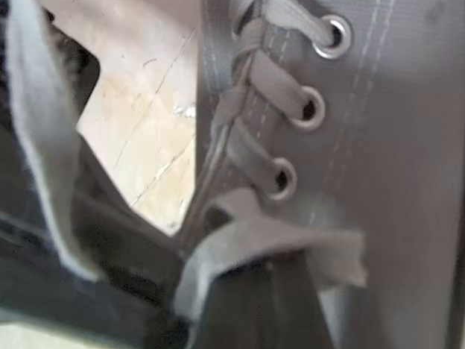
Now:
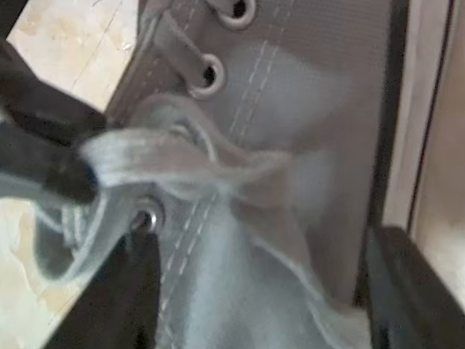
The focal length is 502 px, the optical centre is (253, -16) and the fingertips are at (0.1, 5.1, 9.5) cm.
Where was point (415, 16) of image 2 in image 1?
out of view
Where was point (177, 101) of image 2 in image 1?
[255, 224]
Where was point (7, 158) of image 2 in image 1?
[104, 321]
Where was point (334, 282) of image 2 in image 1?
out of view
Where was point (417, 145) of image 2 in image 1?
out of view
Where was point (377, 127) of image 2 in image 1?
[455, 242]
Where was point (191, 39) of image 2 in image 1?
[263, 148]
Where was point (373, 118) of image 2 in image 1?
[451, 231]
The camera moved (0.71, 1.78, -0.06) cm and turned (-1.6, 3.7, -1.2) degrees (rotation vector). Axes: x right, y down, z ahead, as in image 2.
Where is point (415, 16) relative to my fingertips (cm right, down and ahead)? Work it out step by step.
Same point in image 1: out of view, so can't triangulate
Depth ~ 10.8 cm
Right of the camera = (x - centre x) * depth / focal length = (415 - 253) * 10.8 / 502 = 3.5 cm
Down from the camera = (y - centre y) * depth / focal length = (16 - (-16)) * 10.8 / 502 = 0.7 cm
Offset = (right, down, depth) - fingertips = (3.5, 0.7, 10.8) - (0.1, 5.1, 9.5) = (3.4, -4.4, 1.3) cm
Between the fingers? no
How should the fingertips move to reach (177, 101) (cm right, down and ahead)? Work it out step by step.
Same point in image 1: (255, 224)
Lens distortion: small, but non-square pixels can throw off triangulation
Depth ~ 10.9 cm
Right of the camera = (x - centre x) * depth / focal length = (177 - 253) * 10.9 / 502 = -1.7 cm
Down from the camera = (y - centre y) * depth / focal length = (101 - (-16)) * 10.9 / 502 = 2.5 cm
Offset = (right, down, depth) - fingertips = (-1.7, 2.5, 10.9) - (0.1, 5.1, 9.5) = (-1.8, -2.6, 1.4) cm
Between the fingers? no
